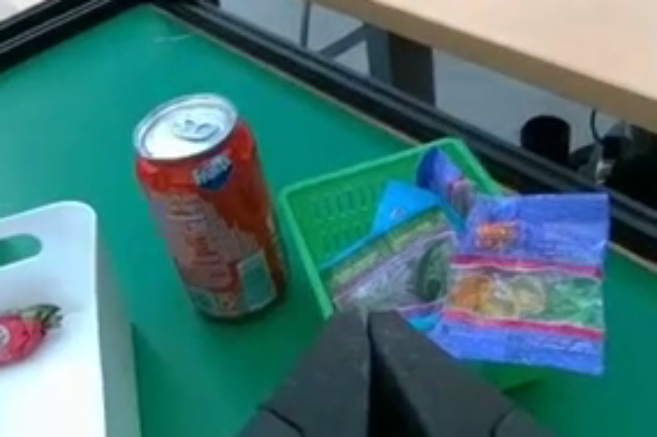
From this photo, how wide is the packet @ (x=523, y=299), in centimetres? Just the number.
6.7
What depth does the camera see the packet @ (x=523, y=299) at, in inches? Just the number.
13.3
